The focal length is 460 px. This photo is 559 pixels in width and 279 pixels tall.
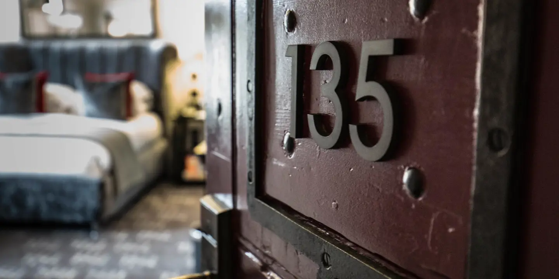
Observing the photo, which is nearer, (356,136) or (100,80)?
(356,136)

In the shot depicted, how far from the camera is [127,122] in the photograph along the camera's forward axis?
12.4 ft

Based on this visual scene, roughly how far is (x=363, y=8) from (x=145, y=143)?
3.51m

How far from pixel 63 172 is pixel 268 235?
8.73 feet

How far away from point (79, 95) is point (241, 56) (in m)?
3.87

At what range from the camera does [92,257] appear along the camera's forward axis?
2.69 meters

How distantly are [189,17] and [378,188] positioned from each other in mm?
4280

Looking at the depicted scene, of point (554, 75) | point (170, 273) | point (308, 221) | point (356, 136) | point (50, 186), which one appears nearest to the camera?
point (554, 75)

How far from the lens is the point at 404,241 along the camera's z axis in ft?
1.51

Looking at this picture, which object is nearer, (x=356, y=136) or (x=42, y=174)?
(x=356, y=136)

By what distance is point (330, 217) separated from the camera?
0.57 m

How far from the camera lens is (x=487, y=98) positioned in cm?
36

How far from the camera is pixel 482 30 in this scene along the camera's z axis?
0.36 meters

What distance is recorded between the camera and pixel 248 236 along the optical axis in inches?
31.5

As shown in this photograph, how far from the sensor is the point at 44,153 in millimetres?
3014

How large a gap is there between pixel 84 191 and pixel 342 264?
278cm

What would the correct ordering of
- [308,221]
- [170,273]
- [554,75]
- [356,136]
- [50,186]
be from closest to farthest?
[554,75] < [356,136] < [308,221] < [170,273] < [50,186]

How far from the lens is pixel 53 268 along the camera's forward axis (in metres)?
2.56

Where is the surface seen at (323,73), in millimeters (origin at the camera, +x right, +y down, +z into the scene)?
(53, -80, 561)

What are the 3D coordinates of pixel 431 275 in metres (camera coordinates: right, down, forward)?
(0.14, 0.13, 0.44)

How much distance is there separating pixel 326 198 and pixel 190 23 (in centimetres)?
420

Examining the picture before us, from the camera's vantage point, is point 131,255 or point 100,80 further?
point 100,80

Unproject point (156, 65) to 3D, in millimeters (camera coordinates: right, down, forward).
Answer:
(-1156, -700, 4328)
